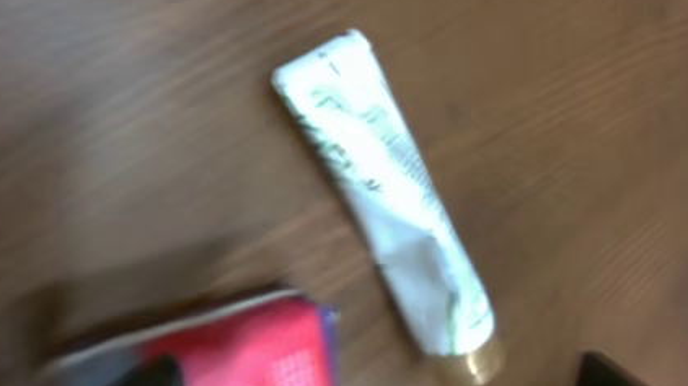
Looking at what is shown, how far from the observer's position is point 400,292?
31.0 centimetres

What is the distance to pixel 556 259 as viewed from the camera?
40.7cm

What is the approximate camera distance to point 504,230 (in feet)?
1.22

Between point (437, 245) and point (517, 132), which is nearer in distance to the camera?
point (437, 245)

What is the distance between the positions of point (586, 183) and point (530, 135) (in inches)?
3.05

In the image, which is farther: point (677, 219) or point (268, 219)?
point (677, 219)

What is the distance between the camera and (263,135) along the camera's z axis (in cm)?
27.6

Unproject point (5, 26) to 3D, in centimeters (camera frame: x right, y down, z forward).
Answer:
(-13.5, -6.7, 21.7)

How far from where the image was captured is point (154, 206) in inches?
10.01

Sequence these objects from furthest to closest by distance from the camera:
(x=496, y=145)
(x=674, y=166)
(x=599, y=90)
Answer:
(x=674, y=166) > (x=599, y=90) > (x=496, y=145)

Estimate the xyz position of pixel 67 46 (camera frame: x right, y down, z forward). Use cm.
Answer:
(-11.6, -6.2, 22.8)

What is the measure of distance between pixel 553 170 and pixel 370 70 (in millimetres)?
189

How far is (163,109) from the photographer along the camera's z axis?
0.25m

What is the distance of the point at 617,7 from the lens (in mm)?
401

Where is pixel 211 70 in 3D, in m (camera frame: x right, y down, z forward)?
(-0.064, -0.059, 0.258)

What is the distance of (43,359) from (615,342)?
1.458ft

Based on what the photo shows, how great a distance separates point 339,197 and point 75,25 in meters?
0.15

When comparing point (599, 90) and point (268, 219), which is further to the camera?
point (599, 90)

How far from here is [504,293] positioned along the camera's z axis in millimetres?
382

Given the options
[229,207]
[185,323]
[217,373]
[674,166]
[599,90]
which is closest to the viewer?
[217,373]

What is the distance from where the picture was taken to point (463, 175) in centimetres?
34.6

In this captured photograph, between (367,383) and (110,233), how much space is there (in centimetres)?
17.9

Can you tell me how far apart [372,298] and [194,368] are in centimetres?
12.9
